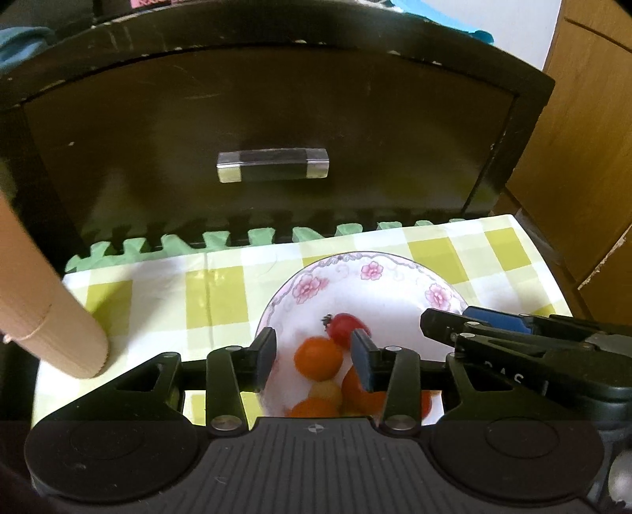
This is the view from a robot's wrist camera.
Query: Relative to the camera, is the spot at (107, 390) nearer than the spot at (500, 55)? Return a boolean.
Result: true
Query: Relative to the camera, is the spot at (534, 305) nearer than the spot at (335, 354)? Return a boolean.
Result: false
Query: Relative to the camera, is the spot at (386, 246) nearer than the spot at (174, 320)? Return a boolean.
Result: false
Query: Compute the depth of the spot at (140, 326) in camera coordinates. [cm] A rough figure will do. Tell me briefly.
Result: Looks like 22 cm.
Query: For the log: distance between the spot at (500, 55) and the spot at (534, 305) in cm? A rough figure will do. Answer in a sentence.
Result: It comes to 27 cm.
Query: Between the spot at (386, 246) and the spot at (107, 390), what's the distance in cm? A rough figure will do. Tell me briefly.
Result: Somewhere around 28 cm.
